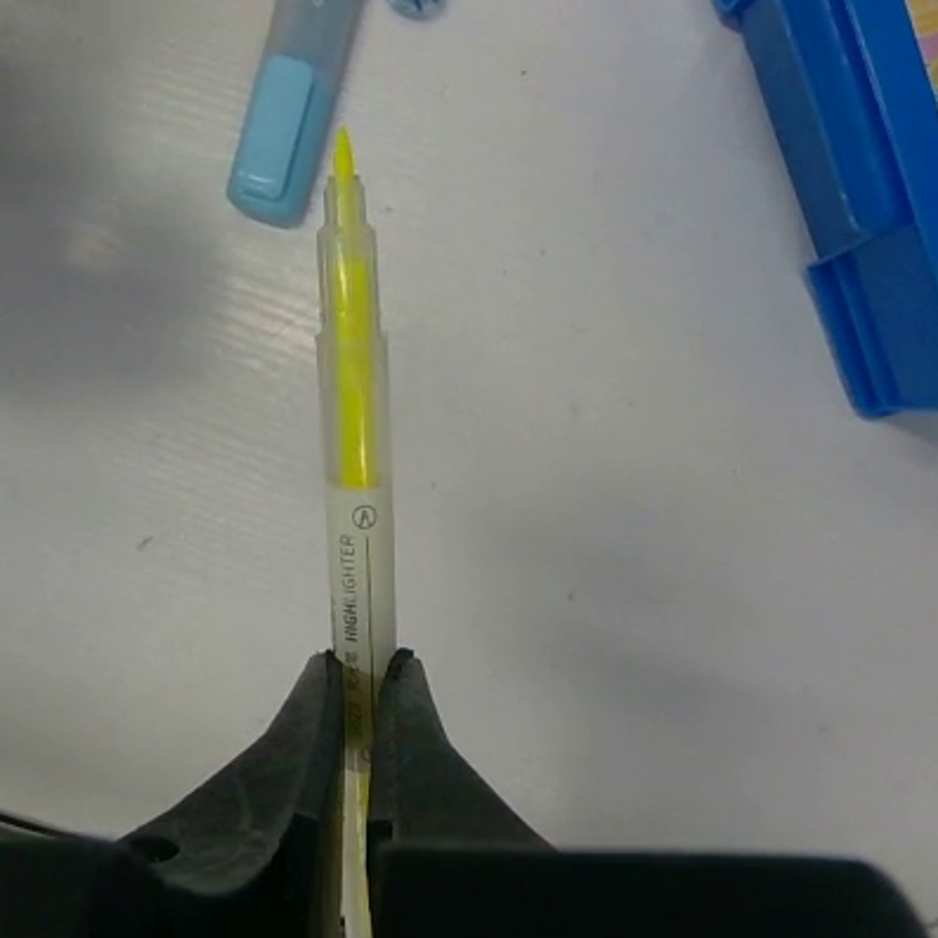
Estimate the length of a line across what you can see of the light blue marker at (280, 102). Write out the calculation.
Physical size ≈ 2.4 cm
Endpoints: (250, 95), (328, 115)
Size in the image = √((328 - 250)² + (115 - 95)²) = 81 px
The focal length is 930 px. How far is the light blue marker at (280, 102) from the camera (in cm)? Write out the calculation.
Depth = focal length · physical size / size in the image = 930 · 2.4 / 81 = 27.6 cm
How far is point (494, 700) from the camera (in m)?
0.32
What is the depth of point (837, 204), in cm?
26.4
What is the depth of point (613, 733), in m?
0.32
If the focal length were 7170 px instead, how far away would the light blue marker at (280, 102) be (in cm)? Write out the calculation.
Depth = focal length · physical size / size in the image = 7170 · 2.4 / 81 = 212.4 cm
